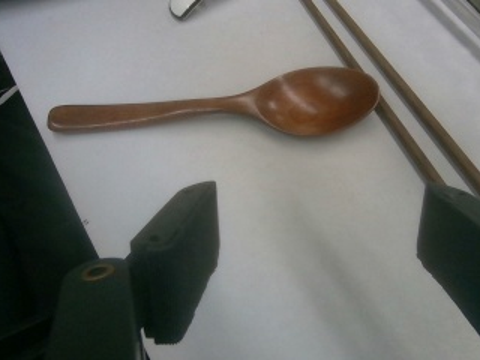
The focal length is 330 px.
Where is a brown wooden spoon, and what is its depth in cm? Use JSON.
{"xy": [312, 101], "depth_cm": 17.0}
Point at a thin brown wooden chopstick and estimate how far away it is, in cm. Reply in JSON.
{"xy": [425, 168], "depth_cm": 17.7}
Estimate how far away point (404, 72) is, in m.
0.196
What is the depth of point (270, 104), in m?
0.174
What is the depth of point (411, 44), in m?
0.202
